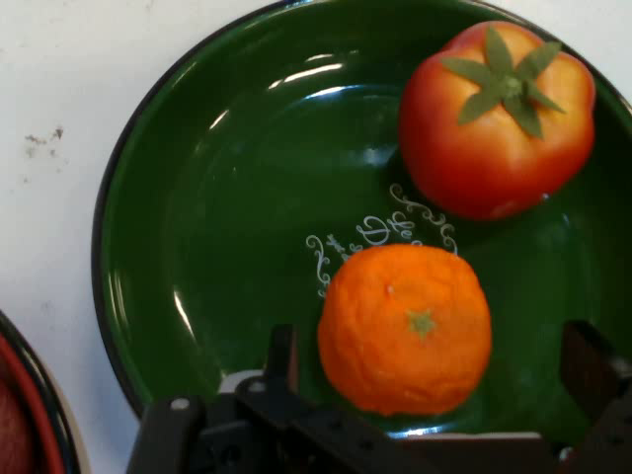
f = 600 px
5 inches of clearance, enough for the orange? Yes.
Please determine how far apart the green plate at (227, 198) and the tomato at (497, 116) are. Roughly 4.6 inches.
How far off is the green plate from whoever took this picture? Roughly 10.3 inches.
